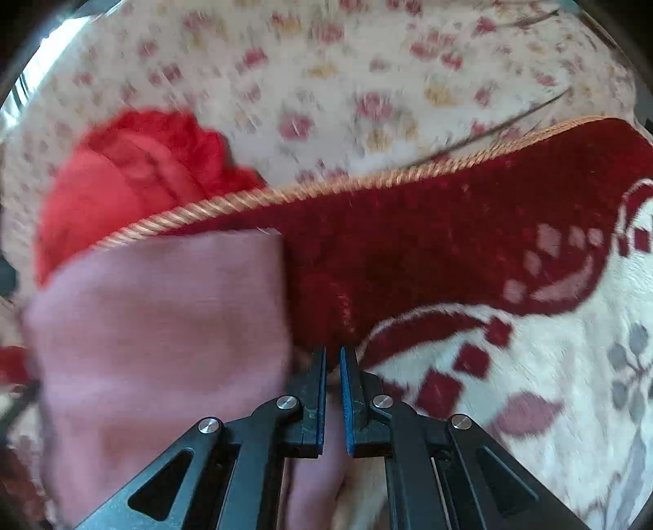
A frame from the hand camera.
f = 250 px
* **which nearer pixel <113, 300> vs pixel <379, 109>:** pixel <113, 300>
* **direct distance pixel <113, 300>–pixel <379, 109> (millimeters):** 218
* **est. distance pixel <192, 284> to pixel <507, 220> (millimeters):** 210
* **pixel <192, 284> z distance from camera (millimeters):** 112
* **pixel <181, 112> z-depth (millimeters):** 161
